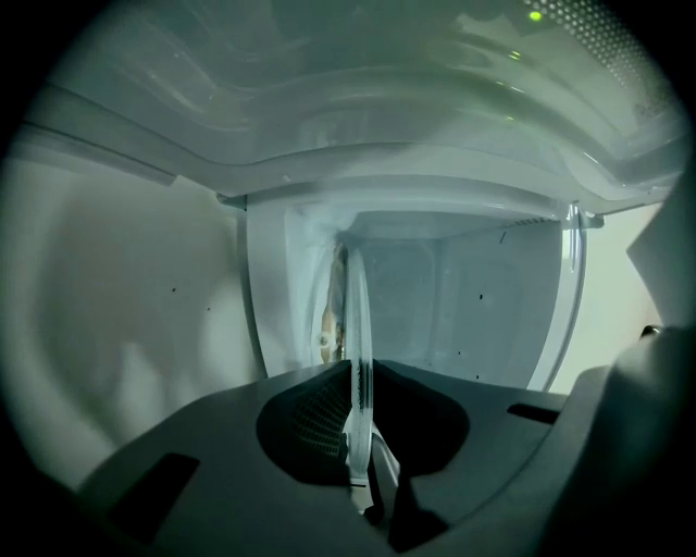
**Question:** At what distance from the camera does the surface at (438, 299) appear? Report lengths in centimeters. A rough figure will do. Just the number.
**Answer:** 29

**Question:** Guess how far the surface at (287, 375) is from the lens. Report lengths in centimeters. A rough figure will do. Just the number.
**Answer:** 7

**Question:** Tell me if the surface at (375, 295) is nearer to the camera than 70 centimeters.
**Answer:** yes

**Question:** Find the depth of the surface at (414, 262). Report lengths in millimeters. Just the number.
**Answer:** 289

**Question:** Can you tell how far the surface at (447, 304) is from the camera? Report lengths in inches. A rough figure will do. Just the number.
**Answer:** 11

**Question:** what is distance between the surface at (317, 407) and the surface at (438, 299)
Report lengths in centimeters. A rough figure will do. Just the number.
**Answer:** 29

